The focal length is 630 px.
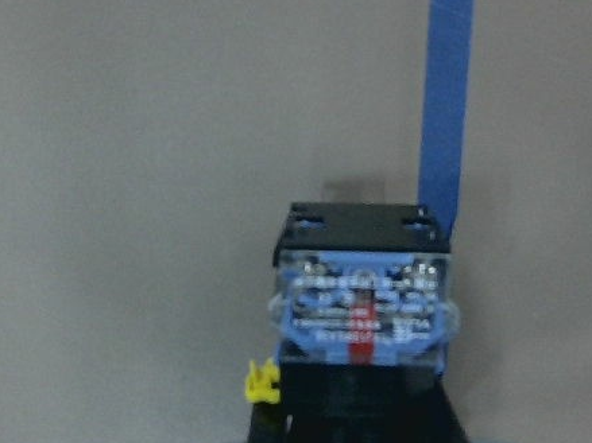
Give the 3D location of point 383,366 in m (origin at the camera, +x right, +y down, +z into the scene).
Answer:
(0.017, 0.028, 0.123)

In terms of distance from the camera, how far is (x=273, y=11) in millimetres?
153

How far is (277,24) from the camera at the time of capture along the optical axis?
15.3 cm

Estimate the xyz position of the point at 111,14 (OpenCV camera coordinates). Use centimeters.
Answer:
(-4.8, -5.4, 16.0)

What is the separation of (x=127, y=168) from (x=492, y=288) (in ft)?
0.33

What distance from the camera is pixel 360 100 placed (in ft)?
0.50

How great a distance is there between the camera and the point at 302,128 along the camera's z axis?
0.16 metres

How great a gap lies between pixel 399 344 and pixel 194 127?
79 mm

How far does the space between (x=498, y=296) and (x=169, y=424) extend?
0.10 meters

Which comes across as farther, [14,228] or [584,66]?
[14,228]

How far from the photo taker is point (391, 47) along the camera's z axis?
14.9cm

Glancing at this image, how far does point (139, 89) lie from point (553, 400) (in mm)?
133

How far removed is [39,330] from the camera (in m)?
0.18

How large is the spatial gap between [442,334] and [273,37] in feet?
0.27

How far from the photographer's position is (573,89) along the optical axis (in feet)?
0.47

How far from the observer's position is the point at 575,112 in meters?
0.14

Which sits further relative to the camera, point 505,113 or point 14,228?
point 14,228

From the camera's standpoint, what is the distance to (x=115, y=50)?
0.16 m

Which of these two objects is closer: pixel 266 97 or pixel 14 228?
pixel 266 97

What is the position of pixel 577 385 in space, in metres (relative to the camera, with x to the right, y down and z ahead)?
(0.070, 0.041, 0.158)

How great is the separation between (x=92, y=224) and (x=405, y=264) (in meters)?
0.09
